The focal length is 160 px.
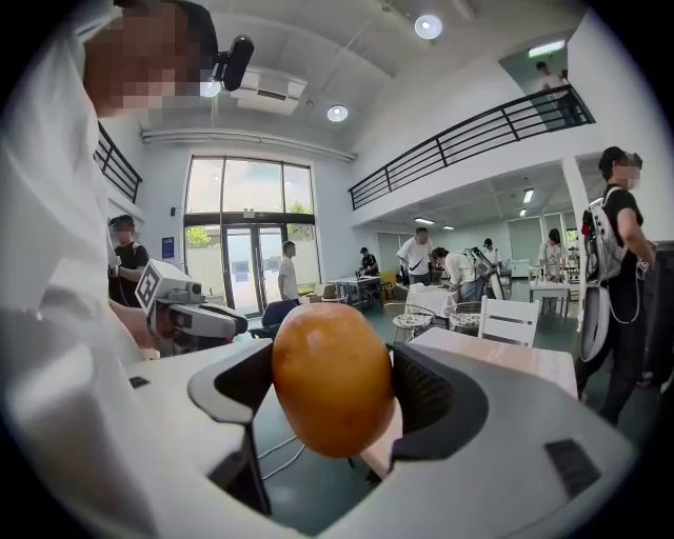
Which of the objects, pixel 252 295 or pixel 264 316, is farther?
pixel 252 295

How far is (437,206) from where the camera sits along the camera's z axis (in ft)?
11.94

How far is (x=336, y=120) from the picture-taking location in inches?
130.62

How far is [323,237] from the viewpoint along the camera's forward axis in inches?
181.11

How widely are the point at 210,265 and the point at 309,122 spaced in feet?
16.01

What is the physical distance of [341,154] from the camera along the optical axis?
4501mm

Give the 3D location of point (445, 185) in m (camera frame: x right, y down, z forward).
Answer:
(2.135, -1.559, 2.535)

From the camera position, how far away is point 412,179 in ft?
10.55

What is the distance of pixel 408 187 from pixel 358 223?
188.6 cm

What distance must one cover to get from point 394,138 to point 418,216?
234.5cm

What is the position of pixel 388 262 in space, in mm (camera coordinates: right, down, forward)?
(2010, -127, 5972)

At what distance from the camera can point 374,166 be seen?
4.07 meters

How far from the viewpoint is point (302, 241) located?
4.54 m

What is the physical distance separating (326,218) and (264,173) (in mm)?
2257

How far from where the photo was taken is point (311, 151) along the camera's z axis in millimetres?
4118

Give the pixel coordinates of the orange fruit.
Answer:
(332, 392)

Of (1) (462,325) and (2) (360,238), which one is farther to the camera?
(2) (360,238)

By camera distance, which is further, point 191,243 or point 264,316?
point 191,243
